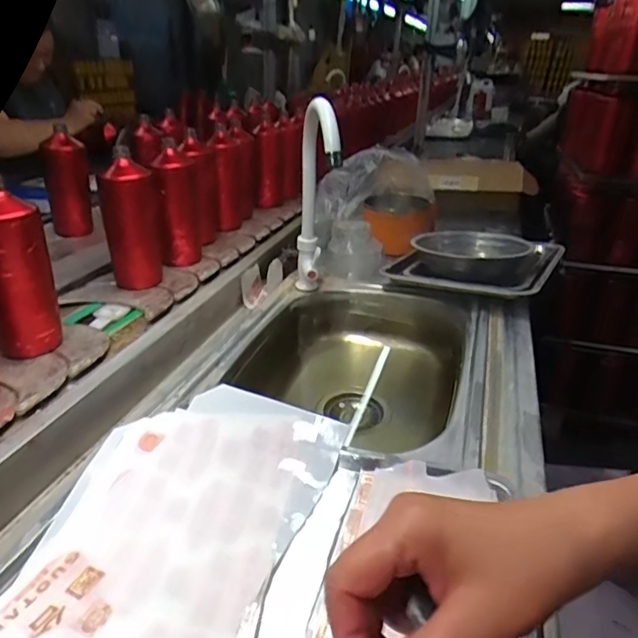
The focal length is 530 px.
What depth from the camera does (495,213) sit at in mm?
1404

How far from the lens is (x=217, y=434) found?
54.1 cm

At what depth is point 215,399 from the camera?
0.572 meters

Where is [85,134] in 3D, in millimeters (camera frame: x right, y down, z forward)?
(-793, -626, 1793)

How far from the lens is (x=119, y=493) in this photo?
0.480 meters

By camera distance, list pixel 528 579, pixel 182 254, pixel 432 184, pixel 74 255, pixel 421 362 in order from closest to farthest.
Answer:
1. pixel 528 579
2. pixel 421 362
3. pixel 182 254
4. pixel 74 255
5. pixel 432 184

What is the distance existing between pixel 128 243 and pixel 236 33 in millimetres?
1972

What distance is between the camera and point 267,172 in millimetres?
1334

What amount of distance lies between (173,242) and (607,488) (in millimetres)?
804

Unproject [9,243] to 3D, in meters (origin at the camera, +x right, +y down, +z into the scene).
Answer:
(-0.354, -0.086, 0.605)

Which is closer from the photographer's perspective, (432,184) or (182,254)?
(182,254)

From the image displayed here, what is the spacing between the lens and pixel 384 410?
2.515 ft

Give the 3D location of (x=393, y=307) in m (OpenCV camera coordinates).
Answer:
(0.131, -0.020, 0.928)

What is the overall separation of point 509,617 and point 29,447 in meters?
0.462

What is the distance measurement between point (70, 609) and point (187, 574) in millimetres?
84

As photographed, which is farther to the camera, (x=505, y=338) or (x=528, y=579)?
(x=505, y=338)

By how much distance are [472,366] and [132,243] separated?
1.813 feet

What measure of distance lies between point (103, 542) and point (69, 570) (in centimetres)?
3.1

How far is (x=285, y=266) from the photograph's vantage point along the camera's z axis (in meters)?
1.015

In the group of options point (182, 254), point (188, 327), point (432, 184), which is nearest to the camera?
point (188, 327)

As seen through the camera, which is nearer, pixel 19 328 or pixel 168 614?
pixel 168 614

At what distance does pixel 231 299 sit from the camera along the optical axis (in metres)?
0.893

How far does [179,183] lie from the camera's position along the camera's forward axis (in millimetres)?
937
